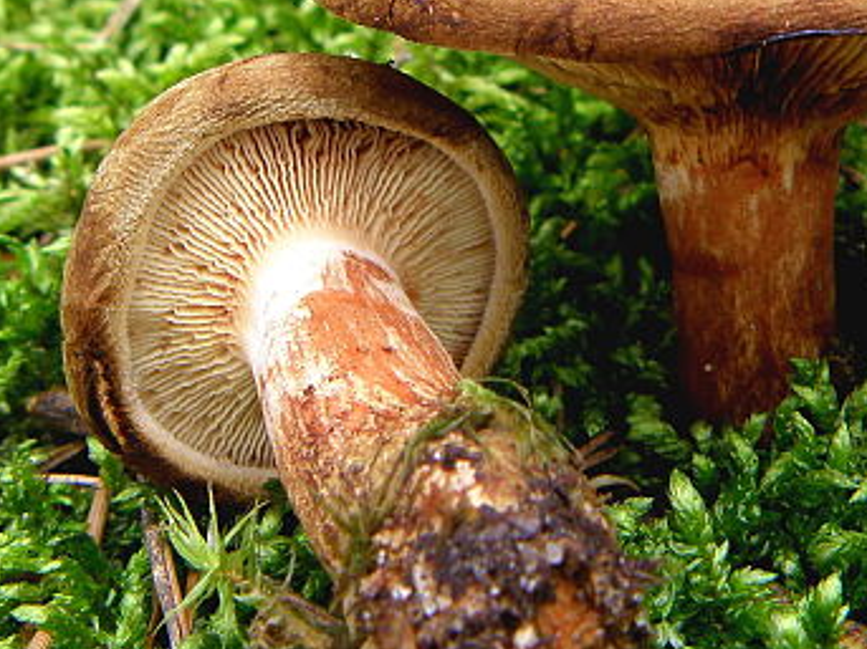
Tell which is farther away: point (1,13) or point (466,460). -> point (1,13)
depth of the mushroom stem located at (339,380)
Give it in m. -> 0.137 m
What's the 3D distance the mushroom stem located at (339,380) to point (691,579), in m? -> 0.035 m
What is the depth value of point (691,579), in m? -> 0.138 m
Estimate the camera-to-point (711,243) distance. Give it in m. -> 0.151 m
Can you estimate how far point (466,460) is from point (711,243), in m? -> 0.039 m
